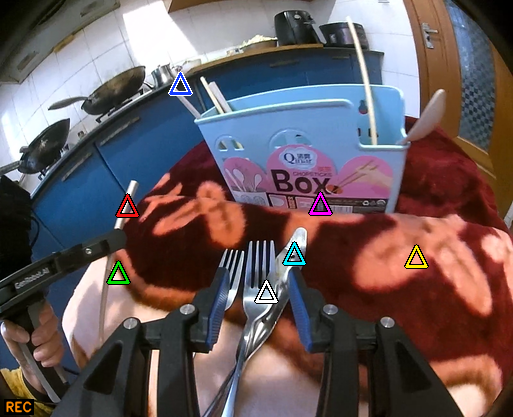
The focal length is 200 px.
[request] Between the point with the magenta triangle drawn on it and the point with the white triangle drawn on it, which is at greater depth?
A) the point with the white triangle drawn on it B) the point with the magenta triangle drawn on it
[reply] B
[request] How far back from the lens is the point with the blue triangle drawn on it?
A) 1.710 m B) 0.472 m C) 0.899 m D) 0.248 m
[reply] B
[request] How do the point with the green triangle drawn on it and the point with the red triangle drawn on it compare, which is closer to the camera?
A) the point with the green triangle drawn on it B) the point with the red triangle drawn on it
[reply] B
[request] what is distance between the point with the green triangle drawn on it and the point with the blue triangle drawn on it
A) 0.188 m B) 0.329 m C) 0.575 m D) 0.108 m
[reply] C
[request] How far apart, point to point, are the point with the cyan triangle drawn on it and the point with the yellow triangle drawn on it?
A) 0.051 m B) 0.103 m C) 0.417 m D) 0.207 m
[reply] B
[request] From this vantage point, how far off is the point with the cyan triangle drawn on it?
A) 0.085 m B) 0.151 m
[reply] B
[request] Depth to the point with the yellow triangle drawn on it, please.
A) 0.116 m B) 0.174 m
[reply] A
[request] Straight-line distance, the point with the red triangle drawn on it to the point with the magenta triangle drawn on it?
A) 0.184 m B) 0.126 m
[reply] A
